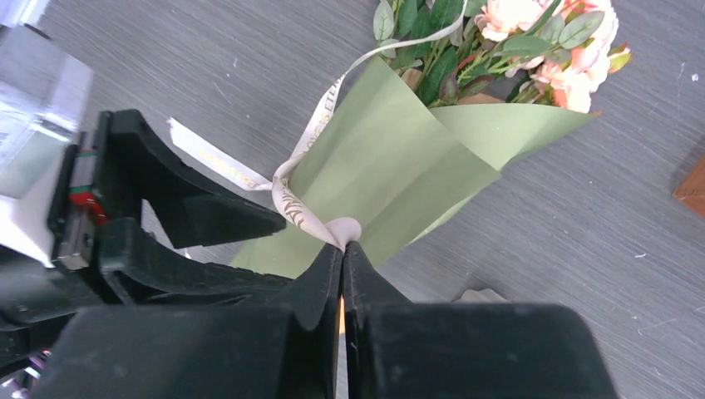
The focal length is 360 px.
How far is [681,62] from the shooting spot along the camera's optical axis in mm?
403

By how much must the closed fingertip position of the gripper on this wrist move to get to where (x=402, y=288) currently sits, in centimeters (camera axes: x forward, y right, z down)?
(27.7, 6.8, 8.2)

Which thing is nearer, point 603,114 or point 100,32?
point 603,114

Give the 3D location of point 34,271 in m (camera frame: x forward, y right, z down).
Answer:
(0.150, -0.132, 0.028)

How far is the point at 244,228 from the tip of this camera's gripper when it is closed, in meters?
0.115

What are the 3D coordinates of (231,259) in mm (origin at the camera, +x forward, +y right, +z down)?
(443, -144, 69)

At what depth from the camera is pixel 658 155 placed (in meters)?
0.407

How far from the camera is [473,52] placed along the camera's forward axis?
36.6 cm

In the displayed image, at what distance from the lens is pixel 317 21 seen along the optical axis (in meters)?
0.425

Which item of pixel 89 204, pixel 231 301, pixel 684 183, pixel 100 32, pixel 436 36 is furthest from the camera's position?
pixel 100 32

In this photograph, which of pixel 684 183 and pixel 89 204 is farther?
pixel 684 183

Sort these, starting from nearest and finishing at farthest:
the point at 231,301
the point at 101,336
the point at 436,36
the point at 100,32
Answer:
the point at 101,336 → the point at 231,301 → the point at 436,36 → the point at 100,32

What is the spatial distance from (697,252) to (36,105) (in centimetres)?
58.2

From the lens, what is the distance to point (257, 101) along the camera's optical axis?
431mm

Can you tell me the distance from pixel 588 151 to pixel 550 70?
12.7 cm

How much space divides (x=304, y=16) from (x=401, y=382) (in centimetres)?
46.5

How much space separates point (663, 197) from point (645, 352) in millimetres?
181

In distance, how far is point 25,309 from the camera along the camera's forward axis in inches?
6.18

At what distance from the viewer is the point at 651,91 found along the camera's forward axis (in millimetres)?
406

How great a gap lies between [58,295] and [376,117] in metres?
0.242

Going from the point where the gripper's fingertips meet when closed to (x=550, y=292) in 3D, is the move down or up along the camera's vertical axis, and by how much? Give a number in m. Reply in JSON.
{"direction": "down", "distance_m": 0.085}

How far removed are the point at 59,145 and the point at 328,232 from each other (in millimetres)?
98

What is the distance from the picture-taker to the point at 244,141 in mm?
433

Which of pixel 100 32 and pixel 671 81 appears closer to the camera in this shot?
pixel 671 81

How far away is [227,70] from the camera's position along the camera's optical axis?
1.417ft

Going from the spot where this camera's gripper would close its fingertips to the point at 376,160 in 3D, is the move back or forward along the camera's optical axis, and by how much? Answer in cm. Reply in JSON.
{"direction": "forward", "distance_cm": 15.7}

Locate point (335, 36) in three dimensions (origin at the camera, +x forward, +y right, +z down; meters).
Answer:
(0.424, -0.015, -0.199)
